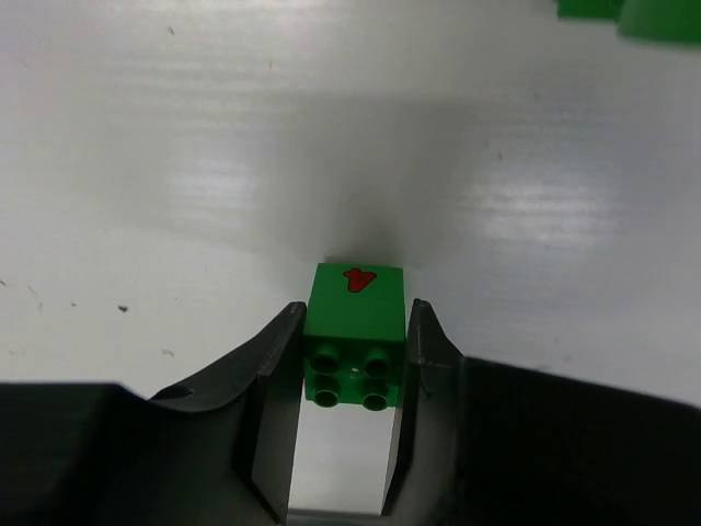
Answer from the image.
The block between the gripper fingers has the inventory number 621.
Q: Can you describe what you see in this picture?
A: A black gripper holds a green toy brick with a red marking above a pale, shiny surface, with part of another green object at the top right.
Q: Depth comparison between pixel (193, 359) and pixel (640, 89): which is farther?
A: Pixel (193, 359).
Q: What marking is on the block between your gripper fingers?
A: A small red shape
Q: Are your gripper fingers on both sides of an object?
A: Yes, they are.
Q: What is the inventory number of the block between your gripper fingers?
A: The block's inventory number is 621.
